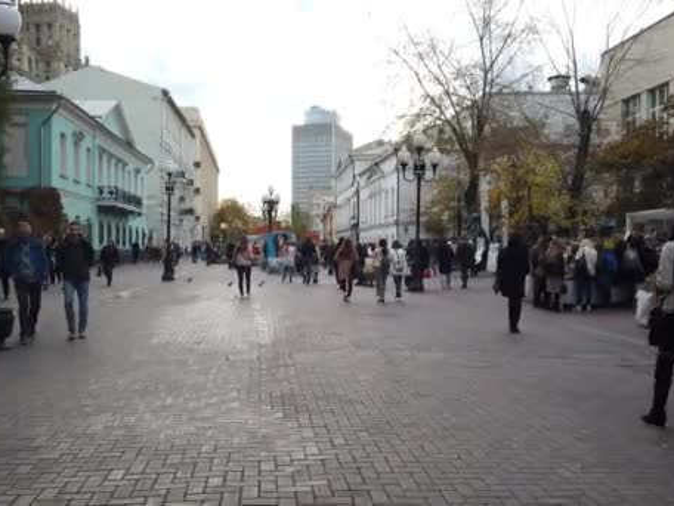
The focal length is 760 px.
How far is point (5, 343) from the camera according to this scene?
10723 mm

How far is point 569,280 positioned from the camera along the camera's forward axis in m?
17.1

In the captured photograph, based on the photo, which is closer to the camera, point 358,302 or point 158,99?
point 358,302

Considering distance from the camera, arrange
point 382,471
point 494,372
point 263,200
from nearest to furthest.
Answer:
point 382,471 → point 494,372 → point 263,200

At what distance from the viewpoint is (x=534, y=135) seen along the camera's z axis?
3389 centimetres

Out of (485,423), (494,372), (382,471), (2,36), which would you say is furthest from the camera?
(2,36)

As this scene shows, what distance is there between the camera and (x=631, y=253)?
16.8 metres

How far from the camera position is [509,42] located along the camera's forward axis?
32.2m

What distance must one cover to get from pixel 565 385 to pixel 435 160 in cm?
2072

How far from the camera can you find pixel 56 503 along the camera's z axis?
4326 millimetres

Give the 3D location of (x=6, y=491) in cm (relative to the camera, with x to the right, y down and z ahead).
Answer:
(-200, 144, 452)

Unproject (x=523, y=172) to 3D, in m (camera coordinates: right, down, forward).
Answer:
(9.47, -4.09, 38.69)

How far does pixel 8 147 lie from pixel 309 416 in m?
34.0

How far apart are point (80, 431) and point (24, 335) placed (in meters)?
5.68

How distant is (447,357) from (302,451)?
481 cm

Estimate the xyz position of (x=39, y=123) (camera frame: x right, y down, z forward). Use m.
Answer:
(-14.98, -6.51, 37.61)

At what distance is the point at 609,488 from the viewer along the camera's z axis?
4763 mm

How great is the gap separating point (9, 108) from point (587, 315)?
2681 centimetres

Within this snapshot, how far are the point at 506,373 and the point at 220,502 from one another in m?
5.14

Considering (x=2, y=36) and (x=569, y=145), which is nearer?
(x=2, y=36)

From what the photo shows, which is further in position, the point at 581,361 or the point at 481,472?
the point at 581,361

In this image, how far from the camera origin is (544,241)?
56.5 feet

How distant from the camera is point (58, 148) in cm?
3894
